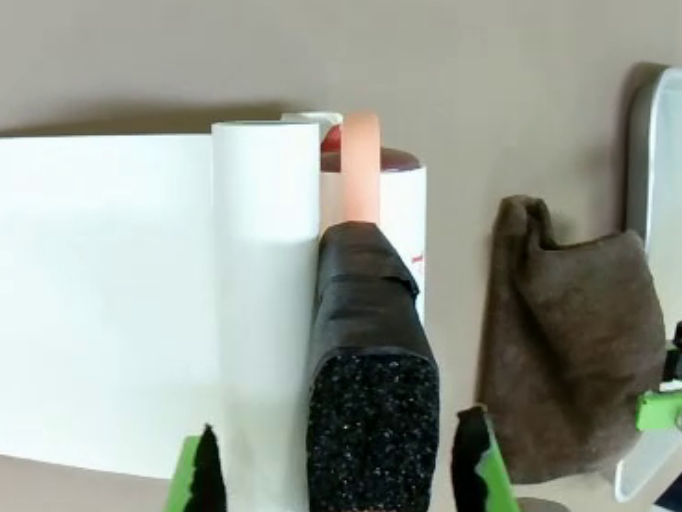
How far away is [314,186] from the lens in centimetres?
15.7

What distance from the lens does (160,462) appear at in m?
0.187

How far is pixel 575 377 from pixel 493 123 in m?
0.157

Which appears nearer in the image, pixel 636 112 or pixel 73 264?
pixel 73 264

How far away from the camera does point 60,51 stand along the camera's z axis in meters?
0.194

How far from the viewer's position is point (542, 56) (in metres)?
0.371

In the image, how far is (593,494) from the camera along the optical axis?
0.546 metres

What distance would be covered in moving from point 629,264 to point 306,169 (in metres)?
0.272

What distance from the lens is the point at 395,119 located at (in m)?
0.298

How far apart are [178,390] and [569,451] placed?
0.291 metres

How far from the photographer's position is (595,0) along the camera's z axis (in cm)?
40.8

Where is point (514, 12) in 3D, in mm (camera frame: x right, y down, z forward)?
(97, -133, 347)

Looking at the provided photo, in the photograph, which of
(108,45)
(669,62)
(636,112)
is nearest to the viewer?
(108,45)

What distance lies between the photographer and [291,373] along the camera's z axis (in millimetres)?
162

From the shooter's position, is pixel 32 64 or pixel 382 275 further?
pixel 32 64

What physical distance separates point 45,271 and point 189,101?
84 mm

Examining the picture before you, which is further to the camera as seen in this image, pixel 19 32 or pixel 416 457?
pixel 19 32

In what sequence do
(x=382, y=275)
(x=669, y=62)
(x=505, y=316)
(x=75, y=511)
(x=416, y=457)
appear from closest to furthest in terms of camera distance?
(x=416, y=457)
(x=382, y=275)
(x=75, y=511)
(x=505, y=316)
(x=669, y=62)

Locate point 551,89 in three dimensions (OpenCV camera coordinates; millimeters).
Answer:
(127, -98, 382)

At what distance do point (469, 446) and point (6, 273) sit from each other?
0.137 metres

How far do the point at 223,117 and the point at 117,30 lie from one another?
0.052 metres

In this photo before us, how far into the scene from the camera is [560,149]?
1.311ft

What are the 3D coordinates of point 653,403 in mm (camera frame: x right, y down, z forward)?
(183, 85, 358)
